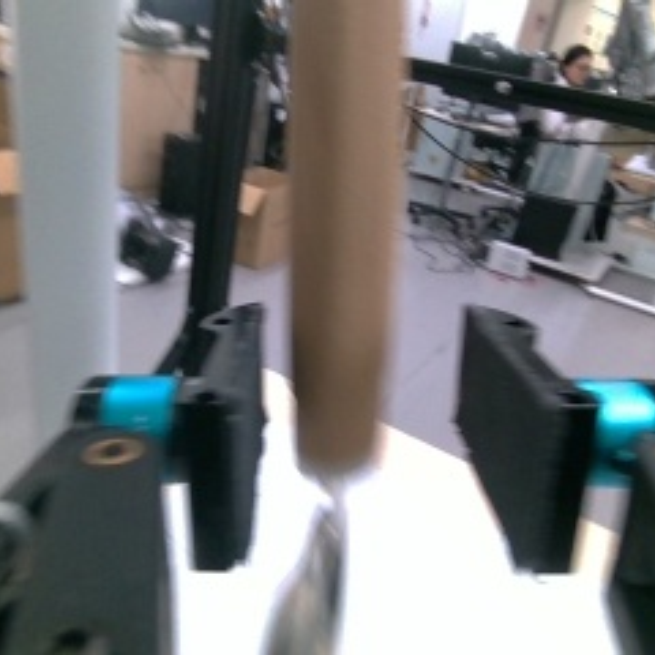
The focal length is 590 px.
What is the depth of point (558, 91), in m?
0.919
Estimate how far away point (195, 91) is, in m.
3.150
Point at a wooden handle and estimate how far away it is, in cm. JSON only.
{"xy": [347, 34], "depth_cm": 8.0}
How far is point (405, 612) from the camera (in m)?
0.435
